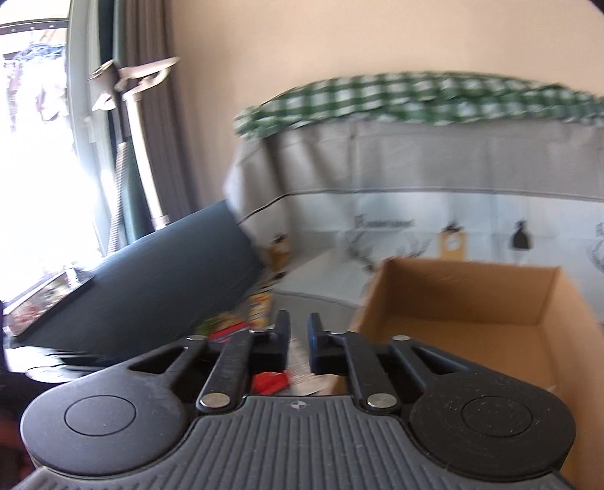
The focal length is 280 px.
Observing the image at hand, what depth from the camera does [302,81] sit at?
0.768 m

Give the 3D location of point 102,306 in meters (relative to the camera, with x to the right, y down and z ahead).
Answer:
(-0.275, 0.075, 0.320)

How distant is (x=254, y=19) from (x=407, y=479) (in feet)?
3.675

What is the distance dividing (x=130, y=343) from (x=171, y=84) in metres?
1.017

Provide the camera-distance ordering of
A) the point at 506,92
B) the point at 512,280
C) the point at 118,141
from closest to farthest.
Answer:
the point at 512,280
the point at 506,92
the point at 118,141

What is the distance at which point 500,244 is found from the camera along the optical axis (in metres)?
0.500

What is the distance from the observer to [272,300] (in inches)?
21.69

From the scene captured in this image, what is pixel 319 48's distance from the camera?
0.702 m

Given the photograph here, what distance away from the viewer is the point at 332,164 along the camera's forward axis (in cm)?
64.0

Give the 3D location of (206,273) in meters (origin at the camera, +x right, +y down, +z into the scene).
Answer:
(-0.171, 0.039, 0.500)

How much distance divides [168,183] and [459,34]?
1098 mm

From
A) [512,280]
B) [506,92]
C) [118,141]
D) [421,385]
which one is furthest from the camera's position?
[118,141]

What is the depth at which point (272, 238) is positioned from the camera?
25.15 inches

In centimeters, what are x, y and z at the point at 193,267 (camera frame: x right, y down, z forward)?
(-18.7, 2.6, 47.6)

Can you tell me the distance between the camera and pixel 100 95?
605 mm

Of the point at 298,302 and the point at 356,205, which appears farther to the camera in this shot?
the point at 356,205

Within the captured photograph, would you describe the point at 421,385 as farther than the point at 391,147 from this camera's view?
No

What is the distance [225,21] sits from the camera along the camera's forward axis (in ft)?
2.510

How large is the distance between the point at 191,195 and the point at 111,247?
438 mm

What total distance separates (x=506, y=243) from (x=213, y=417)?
64.7 cm

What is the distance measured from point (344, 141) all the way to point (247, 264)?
0.360 meters

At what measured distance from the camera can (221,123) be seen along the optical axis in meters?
0.942
